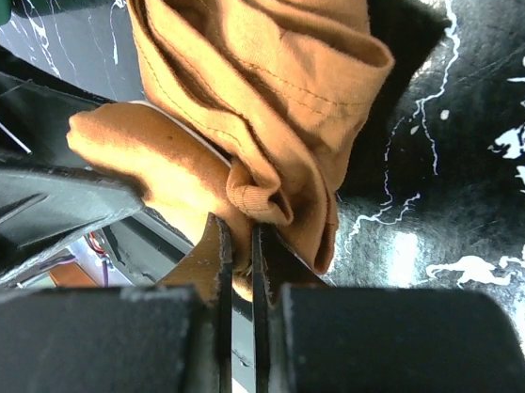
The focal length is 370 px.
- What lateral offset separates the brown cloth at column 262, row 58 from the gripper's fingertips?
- 0.005 m to the right
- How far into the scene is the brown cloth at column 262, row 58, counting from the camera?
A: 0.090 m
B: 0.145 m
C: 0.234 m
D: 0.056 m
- A
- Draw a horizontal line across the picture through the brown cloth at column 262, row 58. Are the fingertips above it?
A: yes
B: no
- B
